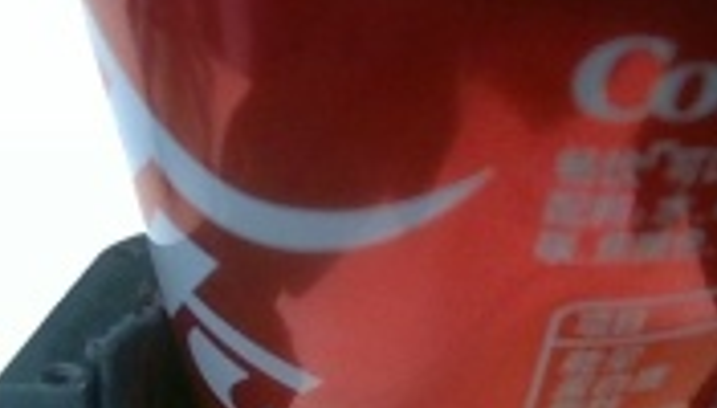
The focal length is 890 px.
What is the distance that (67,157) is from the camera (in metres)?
0.36

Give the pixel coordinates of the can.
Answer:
[527,201]

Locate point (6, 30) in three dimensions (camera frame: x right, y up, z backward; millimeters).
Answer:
(-159, 78, -403)

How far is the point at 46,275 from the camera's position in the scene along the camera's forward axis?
1.058 ft

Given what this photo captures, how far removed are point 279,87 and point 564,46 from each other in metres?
0.01

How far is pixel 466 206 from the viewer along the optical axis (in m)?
0.04

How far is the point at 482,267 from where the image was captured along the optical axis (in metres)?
0.05

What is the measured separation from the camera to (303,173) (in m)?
0.05

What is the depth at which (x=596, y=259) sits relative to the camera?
47 millimetres

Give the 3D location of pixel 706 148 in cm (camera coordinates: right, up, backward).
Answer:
(1.7, 0.3, -4.2)

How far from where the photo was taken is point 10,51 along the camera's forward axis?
395 mm

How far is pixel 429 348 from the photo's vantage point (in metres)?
0.05

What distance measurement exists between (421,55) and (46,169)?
338mm

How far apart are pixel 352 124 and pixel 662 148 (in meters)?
0.01
